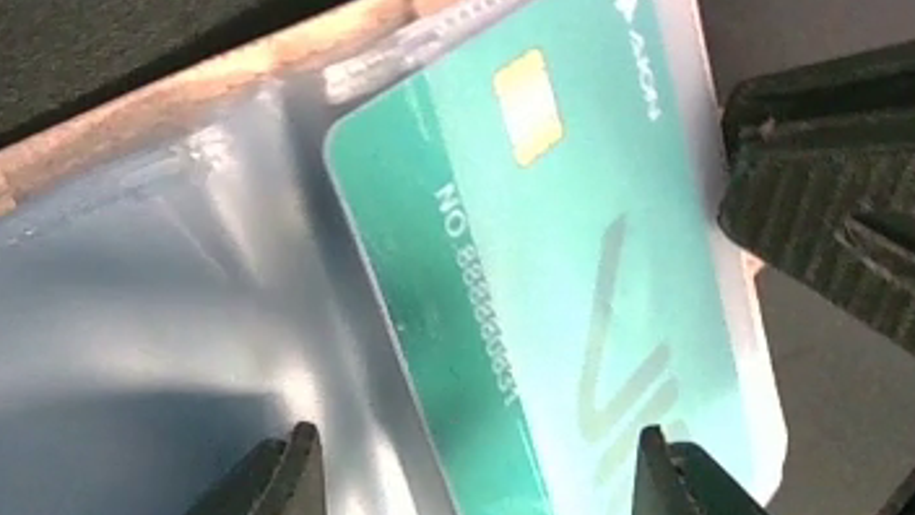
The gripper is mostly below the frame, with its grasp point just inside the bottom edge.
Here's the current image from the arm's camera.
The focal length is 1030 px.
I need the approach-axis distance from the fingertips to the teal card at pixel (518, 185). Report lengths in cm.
2.8 centimeters ahead.

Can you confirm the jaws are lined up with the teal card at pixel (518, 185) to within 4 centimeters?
Yes

